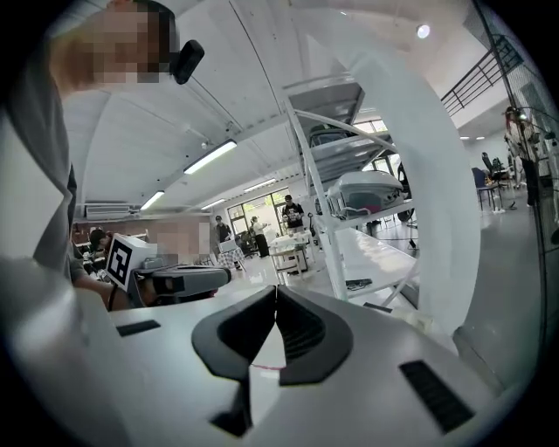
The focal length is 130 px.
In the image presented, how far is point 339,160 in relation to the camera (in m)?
0.91

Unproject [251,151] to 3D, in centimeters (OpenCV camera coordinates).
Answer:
(-69.3, -168.0, 289.9)

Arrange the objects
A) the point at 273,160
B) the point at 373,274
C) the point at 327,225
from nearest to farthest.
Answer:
the point at 327,225
the point at 373,274
the point at 273,160

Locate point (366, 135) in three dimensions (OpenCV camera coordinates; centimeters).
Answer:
(44.8, -44.6, 53.9)

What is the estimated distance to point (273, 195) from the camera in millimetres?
4208

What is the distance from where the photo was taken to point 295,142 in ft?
3.96

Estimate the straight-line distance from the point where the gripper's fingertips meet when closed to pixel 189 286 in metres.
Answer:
0.12

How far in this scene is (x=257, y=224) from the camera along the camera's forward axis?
4096 millimetres

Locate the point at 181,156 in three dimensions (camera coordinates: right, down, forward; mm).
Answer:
(-2008, -1319, 2146)

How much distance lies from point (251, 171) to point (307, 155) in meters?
3.68

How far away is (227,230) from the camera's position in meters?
3.66

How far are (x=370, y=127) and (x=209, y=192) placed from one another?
19.834ft

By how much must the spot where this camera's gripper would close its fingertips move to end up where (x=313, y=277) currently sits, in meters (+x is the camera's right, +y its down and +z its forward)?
(0.612, 0.969, 2.158)

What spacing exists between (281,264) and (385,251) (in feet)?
5.12

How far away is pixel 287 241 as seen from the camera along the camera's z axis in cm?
249.2

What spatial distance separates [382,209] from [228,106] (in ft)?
7.47

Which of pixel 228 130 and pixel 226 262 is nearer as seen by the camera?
pixel 228 130

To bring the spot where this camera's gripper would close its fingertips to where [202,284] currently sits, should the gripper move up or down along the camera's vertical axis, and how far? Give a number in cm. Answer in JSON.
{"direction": "down", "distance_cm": 3.1}

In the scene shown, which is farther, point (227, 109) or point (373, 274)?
point (227, 109)

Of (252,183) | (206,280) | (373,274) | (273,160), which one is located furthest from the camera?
(252,183)

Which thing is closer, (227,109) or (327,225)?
(327,225)

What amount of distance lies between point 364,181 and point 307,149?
0.34 metres

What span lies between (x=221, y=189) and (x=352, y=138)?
13.991 ft

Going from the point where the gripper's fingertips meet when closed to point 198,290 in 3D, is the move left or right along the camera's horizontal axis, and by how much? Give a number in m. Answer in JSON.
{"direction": "left", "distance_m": 0.101}

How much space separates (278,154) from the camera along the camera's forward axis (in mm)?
3424

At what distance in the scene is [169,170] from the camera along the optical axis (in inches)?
93.30

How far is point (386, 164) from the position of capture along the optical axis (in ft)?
12.21
